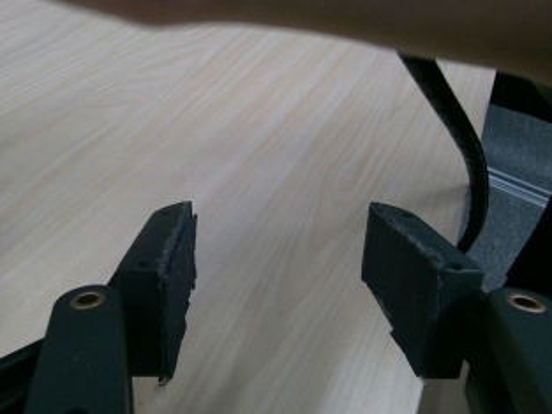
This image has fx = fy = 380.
1. Give me the direct distance from pixel (440, 279) to pixel (106, 125). Give it in inches. Just the number.
9.3
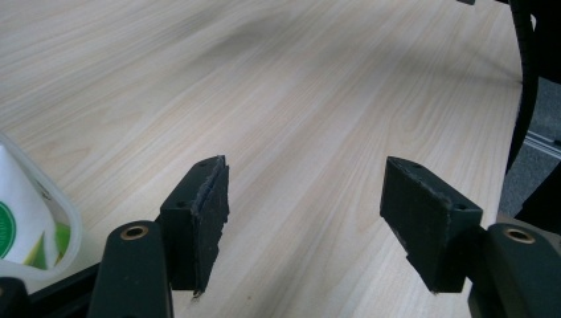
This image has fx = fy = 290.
2. Give me the direct distance from pixel (129, 111) to pixel (409, 211). Give it in inches. Just the number.
7.8
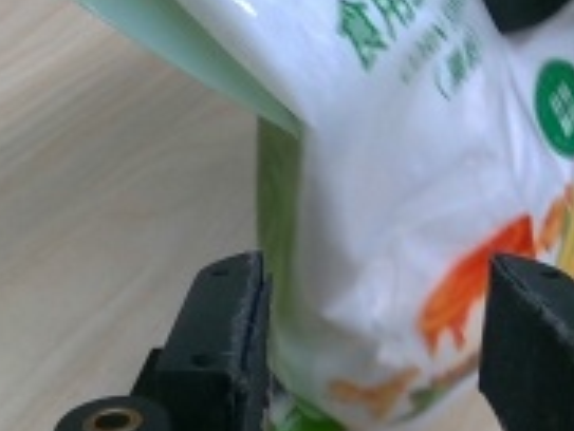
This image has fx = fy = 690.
3. Give me the direct distance from pixel (369, 7) to pixel (429, 407). Give it in inches. Just the number.
3.5
